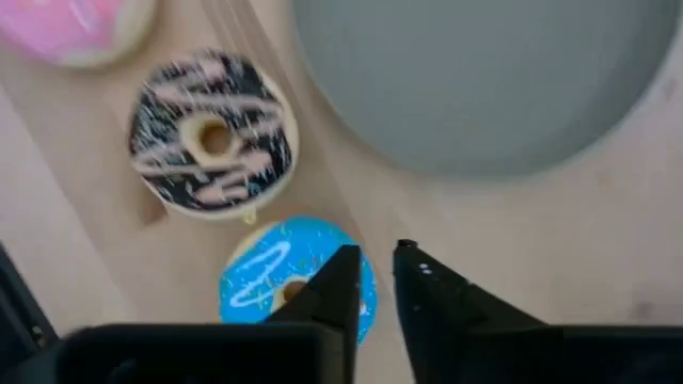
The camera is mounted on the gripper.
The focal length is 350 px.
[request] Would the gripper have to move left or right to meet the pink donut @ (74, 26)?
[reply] left
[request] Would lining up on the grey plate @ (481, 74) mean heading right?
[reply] Yes
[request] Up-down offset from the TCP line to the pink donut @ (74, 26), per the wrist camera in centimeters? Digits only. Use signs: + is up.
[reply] +7.3
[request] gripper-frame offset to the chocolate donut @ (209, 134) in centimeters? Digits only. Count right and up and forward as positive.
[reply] -8.3, +2.0, +9.0
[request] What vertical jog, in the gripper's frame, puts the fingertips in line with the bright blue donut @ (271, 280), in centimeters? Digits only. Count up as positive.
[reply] -4.6
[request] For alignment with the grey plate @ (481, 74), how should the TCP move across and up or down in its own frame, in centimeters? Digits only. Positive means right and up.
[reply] +6.8, +5.1
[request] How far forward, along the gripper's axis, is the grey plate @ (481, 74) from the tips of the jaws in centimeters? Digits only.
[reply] 11.1
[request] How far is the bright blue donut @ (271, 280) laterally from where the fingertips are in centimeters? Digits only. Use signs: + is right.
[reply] -4.7
